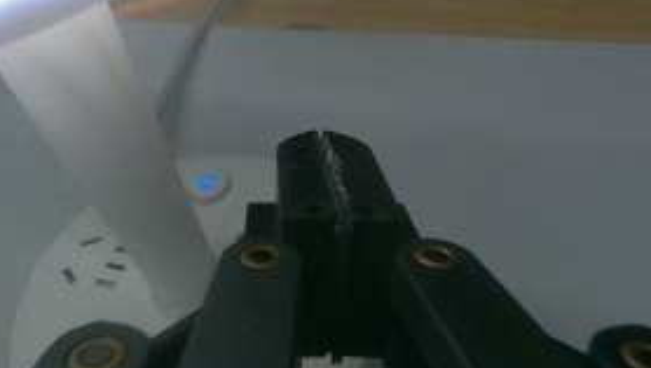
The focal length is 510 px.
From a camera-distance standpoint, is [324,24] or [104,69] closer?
[104,69]

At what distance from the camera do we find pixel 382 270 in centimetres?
8.0

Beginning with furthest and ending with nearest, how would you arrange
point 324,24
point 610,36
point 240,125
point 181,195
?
point 324,24
point 610,36
point 240,125
point 181,195

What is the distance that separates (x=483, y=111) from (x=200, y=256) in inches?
6.30

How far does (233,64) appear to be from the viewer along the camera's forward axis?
0.934 feet

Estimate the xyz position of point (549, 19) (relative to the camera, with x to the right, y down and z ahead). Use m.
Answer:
(0.134, -0.100, 0.318)

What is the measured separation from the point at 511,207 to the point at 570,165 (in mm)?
35

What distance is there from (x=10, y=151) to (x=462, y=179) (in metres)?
0.226

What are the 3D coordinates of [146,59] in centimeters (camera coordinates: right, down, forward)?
(-10.9, -7.6, 29.5)

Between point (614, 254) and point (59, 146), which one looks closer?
point (59, 146)

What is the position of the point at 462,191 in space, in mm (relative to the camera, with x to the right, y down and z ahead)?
(55, 2, 215)

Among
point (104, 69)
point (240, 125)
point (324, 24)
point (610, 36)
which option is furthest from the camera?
point (324, 24)

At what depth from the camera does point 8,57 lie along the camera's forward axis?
0.080 m

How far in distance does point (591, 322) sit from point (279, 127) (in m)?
0.148

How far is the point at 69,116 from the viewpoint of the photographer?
0.090 meters

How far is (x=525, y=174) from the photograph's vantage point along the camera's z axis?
21.9cm

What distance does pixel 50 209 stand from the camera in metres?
0.222

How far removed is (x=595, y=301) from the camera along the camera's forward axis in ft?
0.598

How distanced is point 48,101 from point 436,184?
163 millimetres

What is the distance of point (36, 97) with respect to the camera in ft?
0.283

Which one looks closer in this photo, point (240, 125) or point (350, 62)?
point (240, 125)

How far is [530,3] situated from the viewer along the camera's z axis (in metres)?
0.333

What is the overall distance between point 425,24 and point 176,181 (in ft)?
0.818
